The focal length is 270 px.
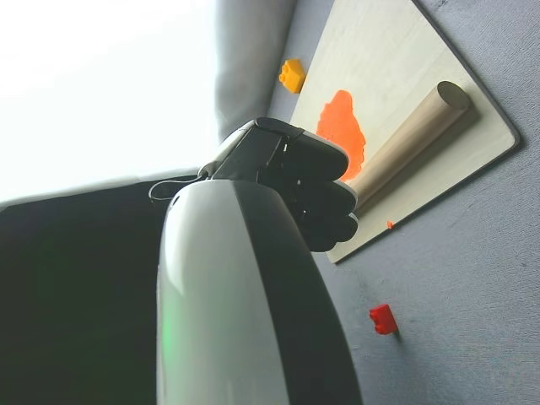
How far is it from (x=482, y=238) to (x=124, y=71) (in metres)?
0.469

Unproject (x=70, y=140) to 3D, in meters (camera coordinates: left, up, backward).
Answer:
(0.351, 0.141, -0.430)

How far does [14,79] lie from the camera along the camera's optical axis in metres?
0.325

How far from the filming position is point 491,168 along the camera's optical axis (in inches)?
7.29

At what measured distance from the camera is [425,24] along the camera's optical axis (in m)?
0.194

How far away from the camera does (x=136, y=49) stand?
1.126 ft

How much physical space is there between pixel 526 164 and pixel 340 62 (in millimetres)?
204

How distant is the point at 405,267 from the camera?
0.284 meters

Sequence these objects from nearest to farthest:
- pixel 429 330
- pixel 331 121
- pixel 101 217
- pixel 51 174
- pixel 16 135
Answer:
1. pixel 429 330
2. pixel 331 121
3. pixel 16 135
4. pixel 51 174
5. pixel 101 217

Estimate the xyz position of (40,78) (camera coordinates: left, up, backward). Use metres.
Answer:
(0.319, 0.195, -0.336)

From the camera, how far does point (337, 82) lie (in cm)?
29.4

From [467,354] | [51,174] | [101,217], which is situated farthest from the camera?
[101,217]

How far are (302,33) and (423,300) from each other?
1.157ft

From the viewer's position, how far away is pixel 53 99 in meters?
0.364

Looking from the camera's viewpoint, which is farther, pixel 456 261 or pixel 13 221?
pixel 13 221

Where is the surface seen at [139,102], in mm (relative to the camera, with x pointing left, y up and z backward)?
(222, 193, -412)

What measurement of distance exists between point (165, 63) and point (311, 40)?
0.209 m

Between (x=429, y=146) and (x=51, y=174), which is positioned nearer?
(x=429, y=146)

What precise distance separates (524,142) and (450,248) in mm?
100

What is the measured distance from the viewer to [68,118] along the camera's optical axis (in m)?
0.396

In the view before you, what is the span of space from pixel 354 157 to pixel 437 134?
10.5 centimetres

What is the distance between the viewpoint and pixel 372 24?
0.235 metres

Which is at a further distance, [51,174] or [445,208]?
[51,174]
